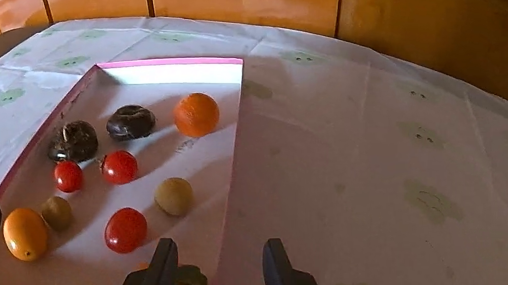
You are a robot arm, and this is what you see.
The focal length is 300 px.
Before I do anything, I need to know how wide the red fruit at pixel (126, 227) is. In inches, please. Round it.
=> 1
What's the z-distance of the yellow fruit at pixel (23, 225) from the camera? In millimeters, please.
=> 172
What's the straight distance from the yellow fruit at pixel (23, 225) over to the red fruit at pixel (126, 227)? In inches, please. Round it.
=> 3
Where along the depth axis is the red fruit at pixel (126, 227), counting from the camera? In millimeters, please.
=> 181
